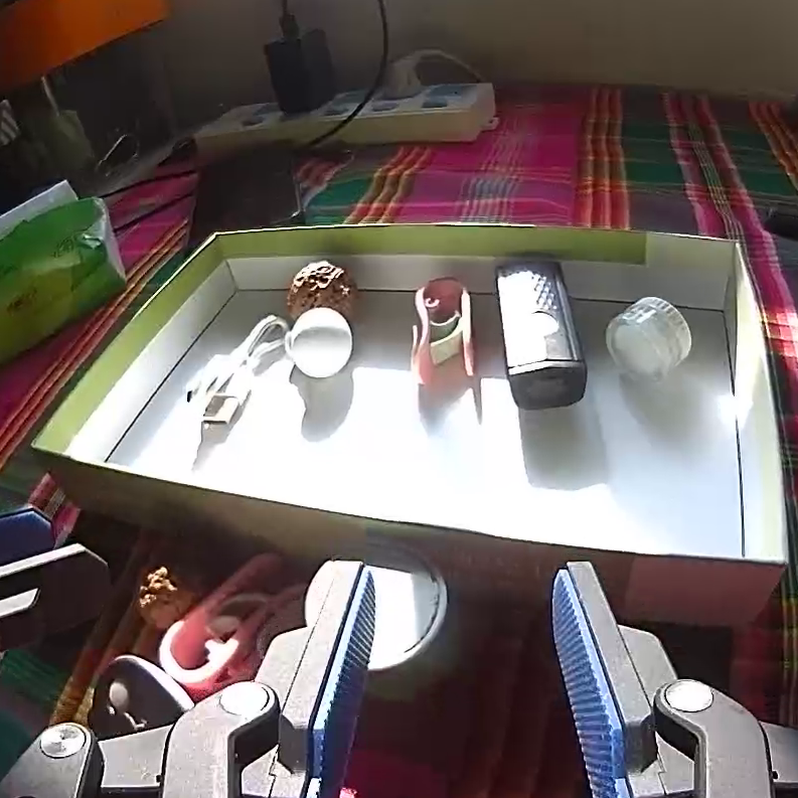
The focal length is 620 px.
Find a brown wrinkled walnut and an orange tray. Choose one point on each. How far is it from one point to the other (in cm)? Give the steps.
Brown wrinkled walnut: pixel (320, 283), depth ≈ 24.9 cm
Orange tray: pixel (57, 24), depth ≈ 36.3 cm
Difference in the image plane ≈ 40.3 cm
Depth difference = 36.3 − 24.9 = 11.4 cm
Distance = √(difference in the image plane² + depth difference²) = √(40.3² + 11.4²) = 41.9 cm
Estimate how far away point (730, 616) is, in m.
0.145
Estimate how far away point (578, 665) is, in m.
0.096
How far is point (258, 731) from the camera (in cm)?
7.3
